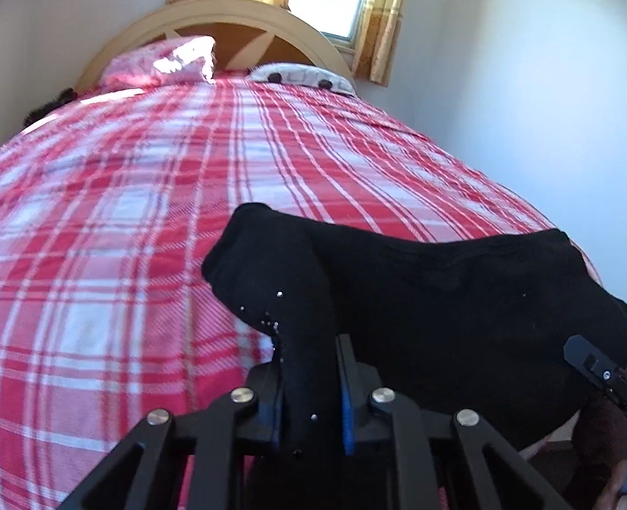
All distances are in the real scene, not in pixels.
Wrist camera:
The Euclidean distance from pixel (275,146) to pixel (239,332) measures 373 mm.
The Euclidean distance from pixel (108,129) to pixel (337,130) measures 546 mm.
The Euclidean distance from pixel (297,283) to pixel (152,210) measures 232 mm.
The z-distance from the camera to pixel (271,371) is 90 mm.
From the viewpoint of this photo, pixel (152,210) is 264 mm away.
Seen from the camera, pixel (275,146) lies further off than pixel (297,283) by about 343 mm.
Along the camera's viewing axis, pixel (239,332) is 173 mm out.
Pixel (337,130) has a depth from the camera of 659 mm.
